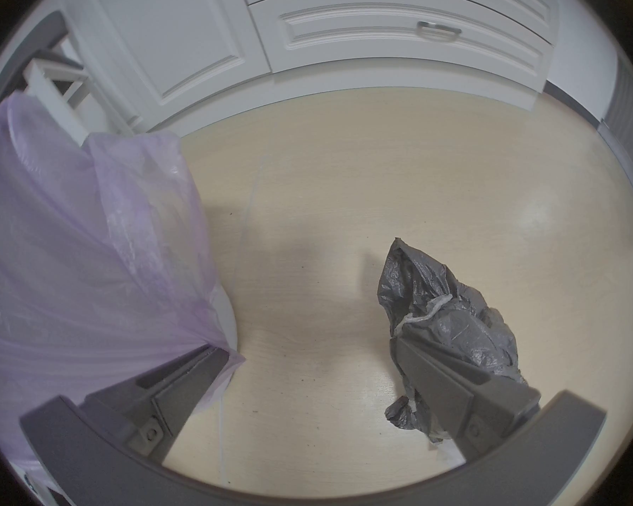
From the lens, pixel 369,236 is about 198 millimetres away.
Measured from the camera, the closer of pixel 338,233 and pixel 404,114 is pixel 338,233.
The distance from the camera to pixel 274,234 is 225 millimetres.
